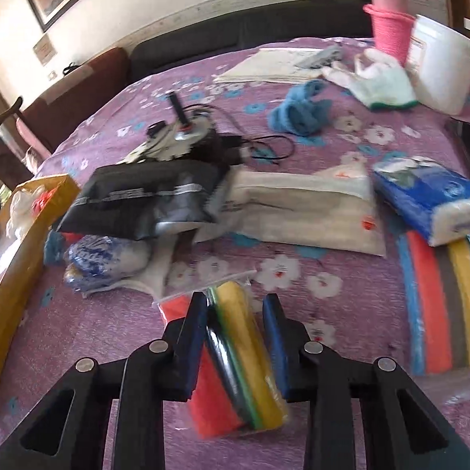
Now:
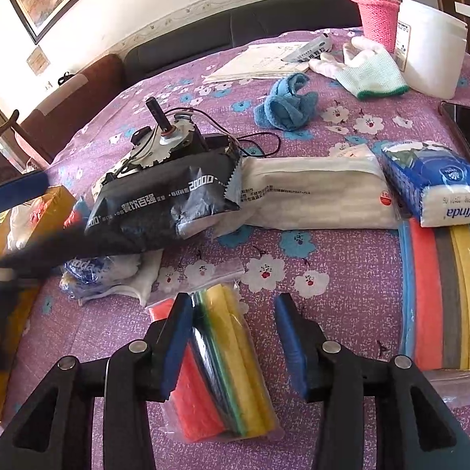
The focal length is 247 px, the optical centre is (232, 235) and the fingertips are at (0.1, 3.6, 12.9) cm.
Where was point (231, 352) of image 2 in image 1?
[245, 351]
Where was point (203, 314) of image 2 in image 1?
[217, 313]
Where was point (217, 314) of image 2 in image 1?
[230, 313]
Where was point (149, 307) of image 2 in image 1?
[157, 302]
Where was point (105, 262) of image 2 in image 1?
[114, 253]
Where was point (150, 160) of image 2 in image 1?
[166, 154]
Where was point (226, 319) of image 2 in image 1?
[239, 318]
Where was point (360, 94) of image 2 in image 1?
[372, 105]
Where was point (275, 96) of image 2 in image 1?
[292, 101]
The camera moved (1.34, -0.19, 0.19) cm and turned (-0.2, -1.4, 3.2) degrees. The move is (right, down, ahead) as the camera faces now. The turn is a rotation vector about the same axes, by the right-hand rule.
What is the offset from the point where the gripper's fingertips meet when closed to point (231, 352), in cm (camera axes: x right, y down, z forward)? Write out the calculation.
In image 1: (245, 351)
Lens distortion: too large to triangulate
Estimated depth ≈ 10.5 cm
Right of the camera ≈ -0.1 cm
Down from the camera ≈ 5.4 cm
From the fingertips = (right, down, depth) − fingertips = (-0.1, 5.4, 10.5) − (0.1, 3.6, 12.9) = (-0.2, 1.8, -2.4) cm
Between the fingers? maybe
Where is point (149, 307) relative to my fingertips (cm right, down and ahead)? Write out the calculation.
In image 1: (157, 302)
Lens distortion: too large to triangulate
Estimated depth ≈ 15.1 cm
Right of the camera ≈ -5.5 cm
Down from the camera ≈ 4.8 cm
From the fingertips = (right, down, depth) − fingertips = (-5.5, 4.8, 15.1) − (0.1, 3.6, 12.9) = (-5.6, 1.2, 2.2) cm
Between the fingers? no
